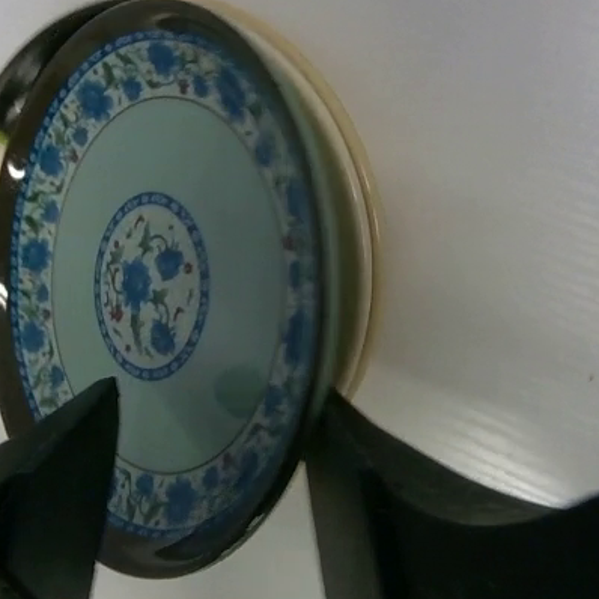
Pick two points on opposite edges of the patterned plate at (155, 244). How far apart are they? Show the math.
Physical size ≈ 13.7 cm
Edge pixels: (146, 0), (160, 545)
Apparent size = √((160 − 146)² + (545 − 0)²) = 545 px
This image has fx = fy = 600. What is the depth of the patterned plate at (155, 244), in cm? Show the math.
Distance = focal length × physical size ÷ apparent size = 600 × 13.7 ÷ 545 = 15.1 cm
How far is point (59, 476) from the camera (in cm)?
10.1
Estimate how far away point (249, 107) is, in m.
0.14
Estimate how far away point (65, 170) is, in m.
0.18
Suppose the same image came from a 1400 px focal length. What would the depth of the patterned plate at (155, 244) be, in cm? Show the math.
Distance = focal length × physical size ÷ apparent size = 1400 × 13.7 ÷ 545 = 35.2 cm
